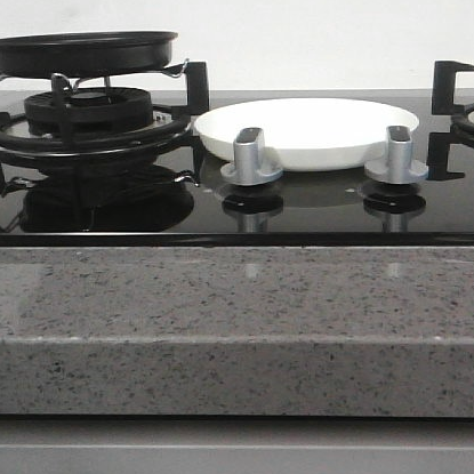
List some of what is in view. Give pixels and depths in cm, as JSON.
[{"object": "black frying pan mint handle", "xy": [73, 51], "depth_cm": 43.8}]
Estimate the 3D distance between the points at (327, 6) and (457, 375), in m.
0.630
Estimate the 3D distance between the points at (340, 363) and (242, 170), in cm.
15.7
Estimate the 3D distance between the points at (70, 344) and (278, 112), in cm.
36.5
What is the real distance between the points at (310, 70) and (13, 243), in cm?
54.6
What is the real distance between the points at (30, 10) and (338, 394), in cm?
74.9
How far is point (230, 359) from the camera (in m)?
0.236
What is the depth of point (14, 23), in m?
0.764
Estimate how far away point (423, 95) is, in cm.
78.1
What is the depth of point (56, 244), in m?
0.313
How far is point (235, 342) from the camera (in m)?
0.234
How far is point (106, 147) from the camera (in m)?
0.461
